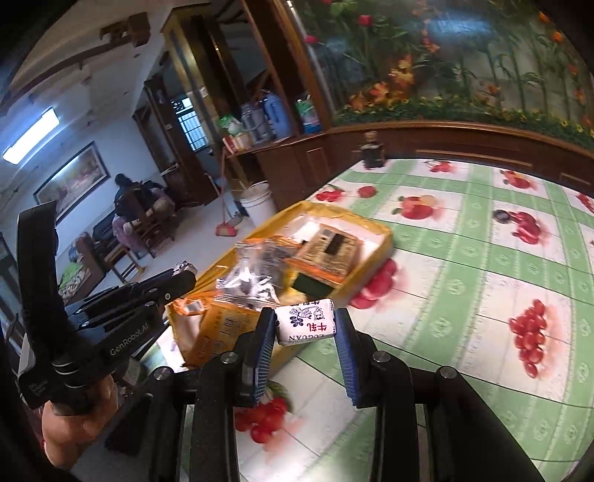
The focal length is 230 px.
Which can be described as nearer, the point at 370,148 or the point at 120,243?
the point at 370,148

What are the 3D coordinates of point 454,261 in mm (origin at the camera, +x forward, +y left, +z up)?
(247, -194, -8)

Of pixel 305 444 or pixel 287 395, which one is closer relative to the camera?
pixel 305 444

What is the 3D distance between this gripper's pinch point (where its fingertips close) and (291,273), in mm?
137

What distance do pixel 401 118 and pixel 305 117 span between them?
0.642 meters

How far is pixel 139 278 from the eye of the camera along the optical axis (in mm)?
2359

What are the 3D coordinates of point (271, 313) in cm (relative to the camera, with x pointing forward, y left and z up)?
(11.5, 1.6, -3.0)

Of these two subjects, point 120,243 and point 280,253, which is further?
point 120,243

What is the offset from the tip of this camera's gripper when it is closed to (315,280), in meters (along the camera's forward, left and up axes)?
(0.117, -0.012, 0.010)

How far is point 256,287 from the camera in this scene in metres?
0.241

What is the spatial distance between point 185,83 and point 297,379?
261.9 cm

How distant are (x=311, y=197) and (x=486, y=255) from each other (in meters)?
0.361

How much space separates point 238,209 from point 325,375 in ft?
8.603

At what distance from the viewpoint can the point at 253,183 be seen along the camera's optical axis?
212.9 cm

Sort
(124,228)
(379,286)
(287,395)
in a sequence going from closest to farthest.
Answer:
(287,395) < (379,286) < (124,228)

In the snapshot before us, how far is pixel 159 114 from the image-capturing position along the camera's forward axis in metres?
2.554

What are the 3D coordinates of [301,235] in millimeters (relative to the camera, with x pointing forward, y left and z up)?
(397, 3, 36)

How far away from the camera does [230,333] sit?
9.30 inches

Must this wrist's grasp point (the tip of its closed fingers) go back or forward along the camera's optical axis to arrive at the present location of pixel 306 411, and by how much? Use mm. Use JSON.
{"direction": "forward", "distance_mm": 48}

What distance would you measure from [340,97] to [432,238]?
131.4cm

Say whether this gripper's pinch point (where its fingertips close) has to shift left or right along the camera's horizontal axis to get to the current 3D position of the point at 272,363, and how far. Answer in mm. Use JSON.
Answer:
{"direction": "left", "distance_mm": 31}

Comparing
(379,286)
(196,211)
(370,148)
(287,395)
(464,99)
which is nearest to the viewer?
(287,395)

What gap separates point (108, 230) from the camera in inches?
122.04

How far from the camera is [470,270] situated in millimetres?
227

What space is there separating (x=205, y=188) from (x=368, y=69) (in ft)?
10.718

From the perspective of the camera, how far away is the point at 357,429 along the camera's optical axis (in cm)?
15.0

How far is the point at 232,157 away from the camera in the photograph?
1972 mm
